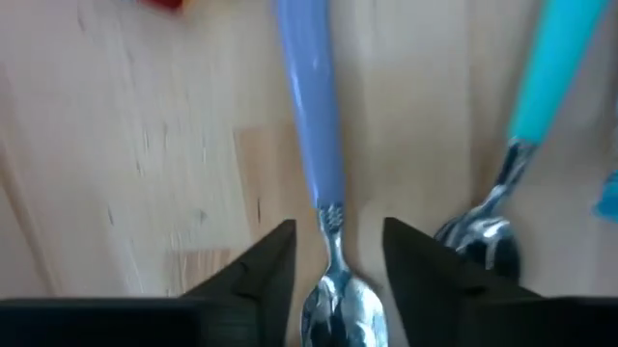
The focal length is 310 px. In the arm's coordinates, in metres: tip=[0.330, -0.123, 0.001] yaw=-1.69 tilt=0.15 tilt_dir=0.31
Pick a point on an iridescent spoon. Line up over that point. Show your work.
Iridescent spoon: pixel (344, 321)
Going straight down, the gripper lands at: (340, 221)
Gap right in the image ≈ 0.002 m
Gap up in the image ≈ -0.040 m
Image right, in the arm's axes = (cos(yaw), sin(yaw)) = (cos(-1.69), sin(-1.69)) = (-0.119, -0.993)
Image up, in the arm's axes = (-sin(yaw), cos(yaw)) = (0.993, -0.119)
Move = gap right * image right + gap up * image up = 0.002 * (-0.119, -0.993) + (-0.040) * (0.993, -0.119) = (-0.040, 0.003) m
New position = tip + move = (0.330, -0.123) + (-0.040, 0.003) = (0.290, -0.120) m
Length of the move = sqrt((-0.040)^2 + 0.003^2) = 0.040 m
Lined up before moving (within 0.02 m)? 0.040 >= 0.02, so no
